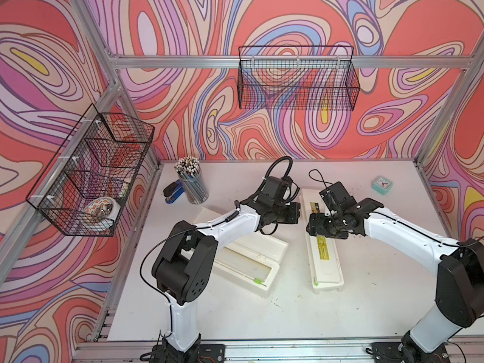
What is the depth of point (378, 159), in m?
1.27
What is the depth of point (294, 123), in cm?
112.5
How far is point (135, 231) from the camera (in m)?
1.06
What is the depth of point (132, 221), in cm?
107.6
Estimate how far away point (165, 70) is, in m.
0.95
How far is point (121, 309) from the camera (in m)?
0.85
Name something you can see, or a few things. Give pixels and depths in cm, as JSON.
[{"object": "tape roll in basket", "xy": [102, 207], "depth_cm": 74.3}, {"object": "cup of pencils", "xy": [188, 168], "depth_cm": 95.3}]
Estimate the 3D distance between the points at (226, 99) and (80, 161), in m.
0.52
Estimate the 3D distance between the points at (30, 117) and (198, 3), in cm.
53.3
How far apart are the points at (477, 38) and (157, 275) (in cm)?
112.3
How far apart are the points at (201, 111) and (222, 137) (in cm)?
13.7
